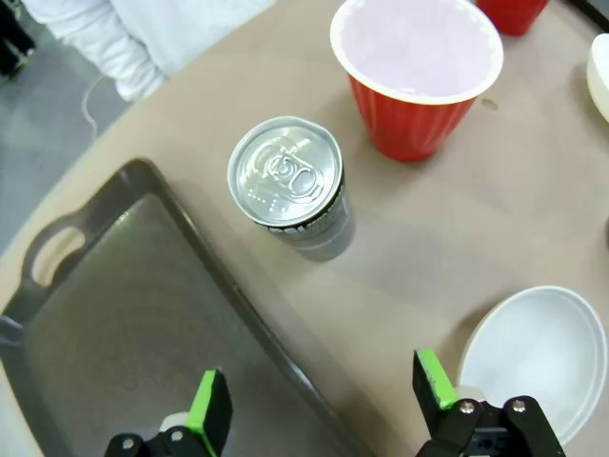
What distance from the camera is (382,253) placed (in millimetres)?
242

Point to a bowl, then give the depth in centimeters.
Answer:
[539,357], 19.9 centimeters

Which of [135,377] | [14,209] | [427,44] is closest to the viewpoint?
[427,44]

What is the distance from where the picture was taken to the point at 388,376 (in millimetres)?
222

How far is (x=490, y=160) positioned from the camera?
242 mm

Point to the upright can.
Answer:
(287, 187)

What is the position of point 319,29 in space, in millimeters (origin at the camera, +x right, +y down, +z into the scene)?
(15, -198, 295)

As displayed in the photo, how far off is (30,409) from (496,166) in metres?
0.500

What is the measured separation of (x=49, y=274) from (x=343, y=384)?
11.73 inches

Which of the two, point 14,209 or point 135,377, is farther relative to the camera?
point 14,209

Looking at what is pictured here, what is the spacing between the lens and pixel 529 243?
0.733ft

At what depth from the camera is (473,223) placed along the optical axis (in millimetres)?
234

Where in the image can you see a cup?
[416, 70]

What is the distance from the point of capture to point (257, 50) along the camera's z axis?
0.988ft

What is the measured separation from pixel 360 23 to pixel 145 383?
29.8 cm

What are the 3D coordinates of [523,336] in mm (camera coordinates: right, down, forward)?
(158, 74, 205)

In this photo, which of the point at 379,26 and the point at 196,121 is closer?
the point at 379,26

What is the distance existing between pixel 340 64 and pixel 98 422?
0.394 m

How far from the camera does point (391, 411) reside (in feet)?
0.709

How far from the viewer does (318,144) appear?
0.470ft
